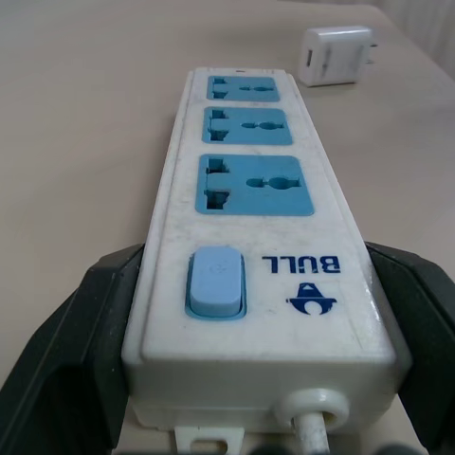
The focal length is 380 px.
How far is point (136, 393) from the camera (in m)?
0.074
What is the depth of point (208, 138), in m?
0.137
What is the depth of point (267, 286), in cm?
8.1
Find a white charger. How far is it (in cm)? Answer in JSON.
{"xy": [333, 51], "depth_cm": 23.3}
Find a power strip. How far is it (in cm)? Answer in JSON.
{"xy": [263, 329], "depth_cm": 7.3}
